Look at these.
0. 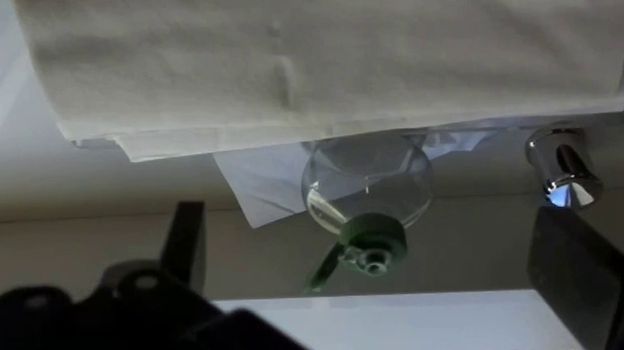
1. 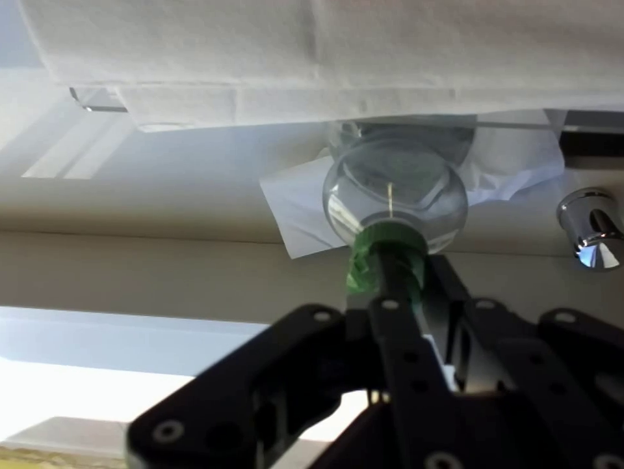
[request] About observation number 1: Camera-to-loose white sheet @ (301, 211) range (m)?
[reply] 0.409 m
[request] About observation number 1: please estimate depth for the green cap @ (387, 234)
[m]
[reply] 0.176 m
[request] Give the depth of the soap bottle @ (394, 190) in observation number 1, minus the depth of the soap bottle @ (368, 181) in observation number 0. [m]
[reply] -0.100 m
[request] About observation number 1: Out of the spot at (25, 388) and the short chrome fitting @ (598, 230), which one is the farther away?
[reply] the spot at (25, 388)
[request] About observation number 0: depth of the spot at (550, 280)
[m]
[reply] 0.156 m
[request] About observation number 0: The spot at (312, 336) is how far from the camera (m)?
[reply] 0.566 m
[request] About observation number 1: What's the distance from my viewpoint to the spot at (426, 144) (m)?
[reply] 0.205 m
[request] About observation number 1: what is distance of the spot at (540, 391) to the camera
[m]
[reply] 0.087 m
